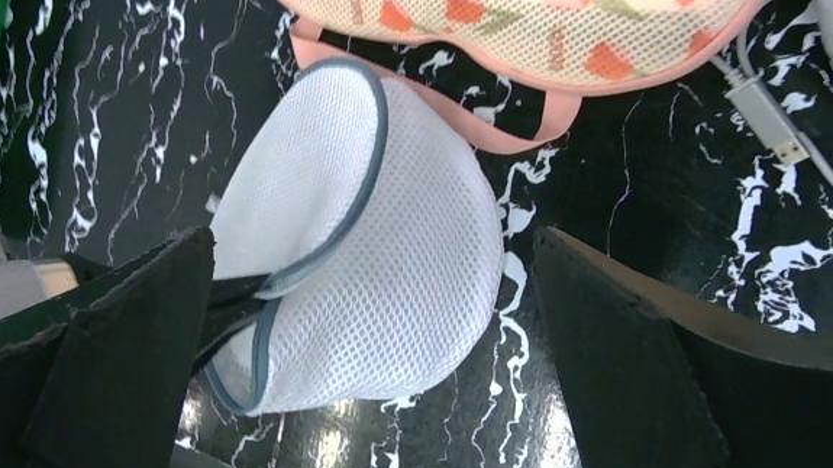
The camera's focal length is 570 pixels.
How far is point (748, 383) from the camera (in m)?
0.06
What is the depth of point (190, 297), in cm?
13.2
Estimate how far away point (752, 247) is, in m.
0.29
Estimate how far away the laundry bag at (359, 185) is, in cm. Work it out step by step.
Real size ≈ 16.8 cm
Endpoints: (351, 397), (364, 64)
Apparent size = √((364 - 351)² + (397 - 64)²) = 333 px
Depth = focal length × real size / apparent size = 570 × 16.8 / 333 = 28.8 cm
